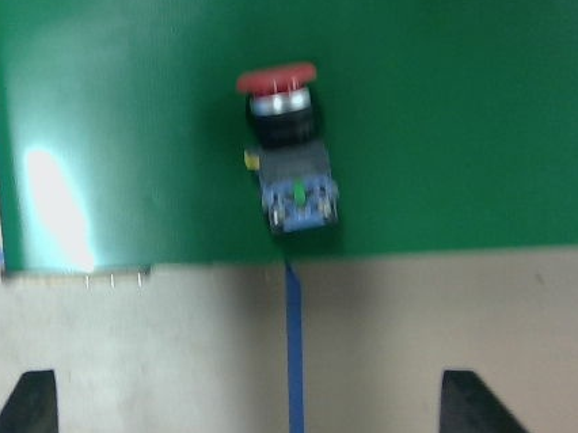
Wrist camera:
wrist camera vertical offset from the gripper axis to the red-capped button
No need to be exact. up 8 centimeters
Depth reading at the red-capped button? No need to be exact. 32 centimeters
Camera view: the red-capped button left or right of the gripper? right
